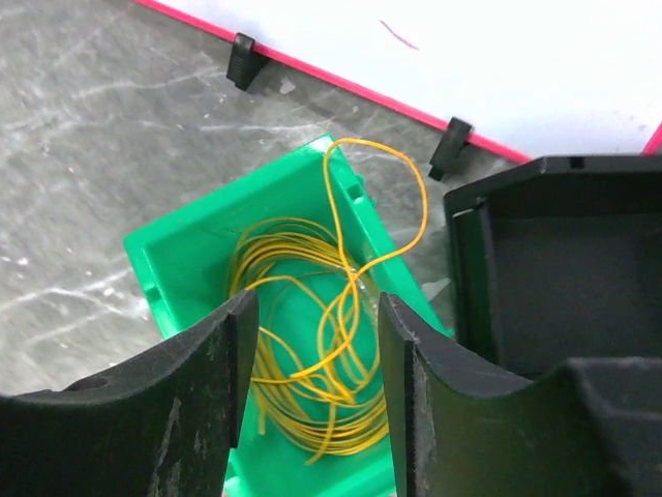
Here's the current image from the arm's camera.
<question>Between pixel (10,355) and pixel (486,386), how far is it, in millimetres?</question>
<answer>That's roughly 334 millimetres.</answer>
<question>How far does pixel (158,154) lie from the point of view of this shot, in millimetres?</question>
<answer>It's about 322 millimetres away.</answer>
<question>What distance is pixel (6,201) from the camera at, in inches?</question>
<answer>Looks like 12.7 inches.</answer>
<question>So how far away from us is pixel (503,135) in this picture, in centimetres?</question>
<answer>Pixel (503,135) sits about 26.1 centimetres away.</answer>
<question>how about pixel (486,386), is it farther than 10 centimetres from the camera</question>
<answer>no</answer>
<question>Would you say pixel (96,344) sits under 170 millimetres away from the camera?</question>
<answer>no</answer>
